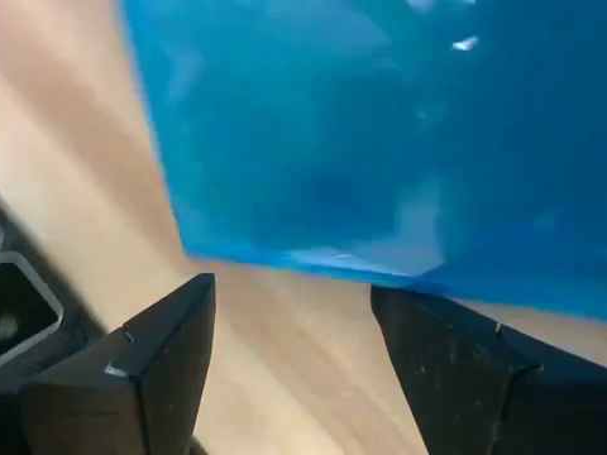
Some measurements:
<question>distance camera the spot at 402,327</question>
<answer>Roughly 10.2 cm.</answer>
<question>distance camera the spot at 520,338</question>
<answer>Roughly 7.5 cm.</answer>
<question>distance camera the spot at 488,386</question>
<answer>Roughly 7.0 cm.</answer>
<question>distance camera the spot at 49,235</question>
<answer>Roughly 16.1 cm.</answer>
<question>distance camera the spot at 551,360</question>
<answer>Roughly 6.7 cm.</answer>
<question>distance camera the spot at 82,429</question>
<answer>Roughly 3.9 cm.</answer>
